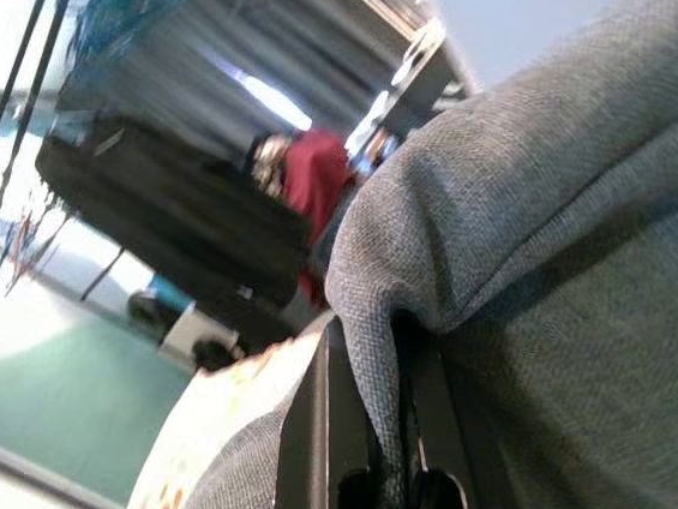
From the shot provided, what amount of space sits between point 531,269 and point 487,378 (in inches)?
0.88

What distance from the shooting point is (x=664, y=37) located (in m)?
0.08

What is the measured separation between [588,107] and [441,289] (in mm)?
40

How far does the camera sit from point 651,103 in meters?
0.08

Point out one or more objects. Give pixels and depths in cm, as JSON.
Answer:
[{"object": "grey fabric", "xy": [546, 250], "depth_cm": 8.5}]

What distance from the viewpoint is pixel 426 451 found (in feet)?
0.21

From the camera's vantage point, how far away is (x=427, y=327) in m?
0.08

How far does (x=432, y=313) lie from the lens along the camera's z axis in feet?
0.27

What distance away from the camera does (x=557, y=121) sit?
0.278ft

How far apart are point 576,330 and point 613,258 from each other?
15 mm

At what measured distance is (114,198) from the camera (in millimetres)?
929

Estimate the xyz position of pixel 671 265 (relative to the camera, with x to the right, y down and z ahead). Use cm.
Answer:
(6.2, 0.2, 9.1)

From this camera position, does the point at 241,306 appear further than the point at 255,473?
Yes

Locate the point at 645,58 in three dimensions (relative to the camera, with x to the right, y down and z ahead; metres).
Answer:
(0.051, -0.033, 0.082)

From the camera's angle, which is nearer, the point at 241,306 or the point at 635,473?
the point at 635,473

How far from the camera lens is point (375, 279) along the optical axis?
81 mm

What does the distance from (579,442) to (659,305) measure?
0.03m
